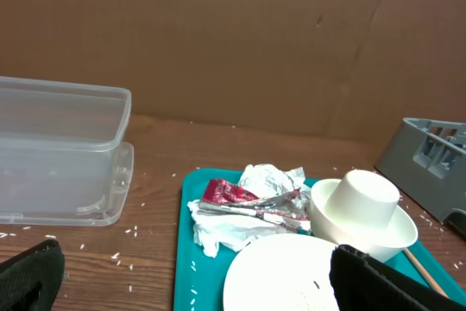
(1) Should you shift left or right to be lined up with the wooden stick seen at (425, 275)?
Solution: Right.
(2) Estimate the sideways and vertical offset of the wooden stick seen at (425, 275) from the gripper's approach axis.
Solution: 25.9 cm to the right / 18.9 cm down.
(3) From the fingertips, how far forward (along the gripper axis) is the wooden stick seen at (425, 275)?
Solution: 15.5 cm.
